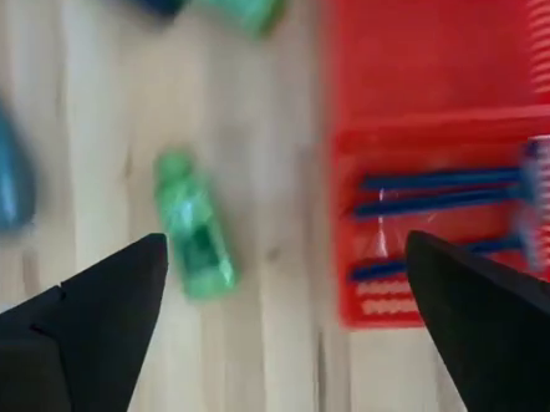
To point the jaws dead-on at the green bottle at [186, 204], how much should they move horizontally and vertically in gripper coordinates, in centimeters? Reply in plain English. To center the green bottle at [186, 204] on the tool axis, the gripper moves 6cm to the left and 4cm down.
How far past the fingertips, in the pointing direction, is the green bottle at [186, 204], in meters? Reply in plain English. The approach-axis offset between the TCP and the green bottle at [186, 204] is 0.14m.
